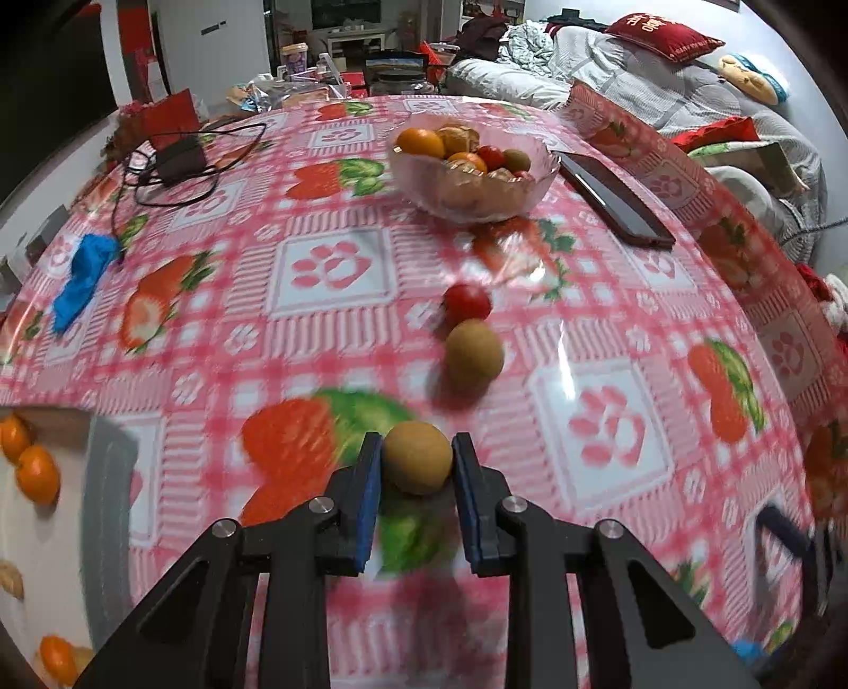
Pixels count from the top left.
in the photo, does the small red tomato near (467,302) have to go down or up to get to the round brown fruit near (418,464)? Down
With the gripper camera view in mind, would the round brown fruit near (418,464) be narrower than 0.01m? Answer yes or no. No
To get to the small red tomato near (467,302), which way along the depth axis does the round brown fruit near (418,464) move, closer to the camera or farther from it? Farther
